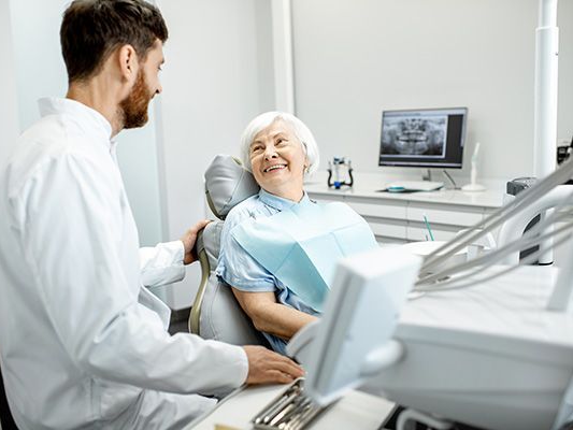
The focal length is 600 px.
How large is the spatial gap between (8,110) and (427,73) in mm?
2569

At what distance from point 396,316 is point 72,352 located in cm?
69

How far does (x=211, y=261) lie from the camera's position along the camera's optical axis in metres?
1.91

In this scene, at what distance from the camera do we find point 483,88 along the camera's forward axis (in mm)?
3708

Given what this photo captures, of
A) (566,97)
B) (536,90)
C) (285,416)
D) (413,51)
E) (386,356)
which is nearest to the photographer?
(386,356)

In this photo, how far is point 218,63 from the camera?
4302 millimetres

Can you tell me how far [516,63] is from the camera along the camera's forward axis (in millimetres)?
3532

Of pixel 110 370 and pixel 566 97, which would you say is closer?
pixel 110 370

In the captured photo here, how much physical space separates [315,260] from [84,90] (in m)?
0.82

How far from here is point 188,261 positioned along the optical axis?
77.3 inches

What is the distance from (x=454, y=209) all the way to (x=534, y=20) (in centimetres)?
119

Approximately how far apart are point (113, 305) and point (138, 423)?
0.36 metres

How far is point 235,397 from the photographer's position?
3.84 ft

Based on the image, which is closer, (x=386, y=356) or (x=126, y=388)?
(x=386, y=356)

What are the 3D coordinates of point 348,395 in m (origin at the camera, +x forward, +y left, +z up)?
(1.13, -0.12, -0.34)

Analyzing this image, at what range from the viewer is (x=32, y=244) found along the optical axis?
1.09 metres

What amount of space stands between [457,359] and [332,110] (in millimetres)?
4015

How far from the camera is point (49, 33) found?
357 cm

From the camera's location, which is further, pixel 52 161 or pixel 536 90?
pixel 536 90

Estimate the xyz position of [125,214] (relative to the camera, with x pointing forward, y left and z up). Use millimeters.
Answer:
(1275, 346, 1)

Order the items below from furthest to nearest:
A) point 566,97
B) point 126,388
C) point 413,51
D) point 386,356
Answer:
point 413,51
point 566,97
point 126,388
point 386,356

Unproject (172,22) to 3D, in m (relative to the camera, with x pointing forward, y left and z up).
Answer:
(4.02, 0.77, 1.30)

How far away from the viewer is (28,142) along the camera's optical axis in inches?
47.5
